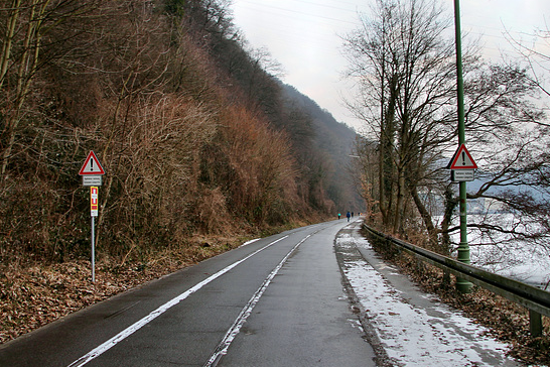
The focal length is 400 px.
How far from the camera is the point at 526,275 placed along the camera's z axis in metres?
15.9

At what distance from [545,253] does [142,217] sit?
51.6 feet

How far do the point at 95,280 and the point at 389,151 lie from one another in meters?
15.0

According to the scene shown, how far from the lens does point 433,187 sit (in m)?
19.9

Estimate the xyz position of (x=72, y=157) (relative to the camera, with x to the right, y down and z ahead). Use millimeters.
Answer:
(-6255, -788, 12304)

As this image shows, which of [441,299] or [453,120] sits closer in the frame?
[441,299]

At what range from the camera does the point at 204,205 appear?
78.0 ft

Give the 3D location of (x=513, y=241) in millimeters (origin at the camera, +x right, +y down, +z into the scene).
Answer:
(10379, 2526, 17068)

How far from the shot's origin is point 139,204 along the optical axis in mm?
14089

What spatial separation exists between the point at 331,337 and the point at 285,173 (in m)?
32.8

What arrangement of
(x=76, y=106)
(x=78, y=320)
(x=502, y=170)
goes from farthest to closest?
(x=502, y=170)
(x=76, y=106)
(x=78, y=320)

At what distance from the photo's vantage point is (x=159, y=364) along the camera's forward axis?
4.61 meters

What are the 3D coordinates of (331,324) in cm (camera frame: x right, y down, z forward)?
(93, 229, 639)

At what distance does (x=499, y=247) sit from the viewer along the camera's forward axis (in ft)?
57.2

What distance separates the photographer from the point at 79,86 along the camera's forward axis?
14.3 m

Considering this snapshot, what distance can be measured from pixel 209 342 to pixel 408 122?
15.9 meters

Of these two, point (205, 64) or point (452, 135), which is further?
point (205, 64)

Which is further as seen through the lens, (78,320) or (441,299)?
(441,299)

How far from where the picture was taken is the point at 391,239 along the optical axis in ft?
53.5

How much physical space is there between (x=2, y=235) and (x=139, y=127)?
622 cm

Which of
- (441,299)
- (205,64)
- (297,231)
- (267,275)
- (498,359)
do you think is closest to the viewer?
(498,359)

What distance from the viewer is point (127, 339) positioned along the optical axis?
5.56 meters

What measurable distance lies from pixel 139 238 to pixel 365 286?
8.05 m
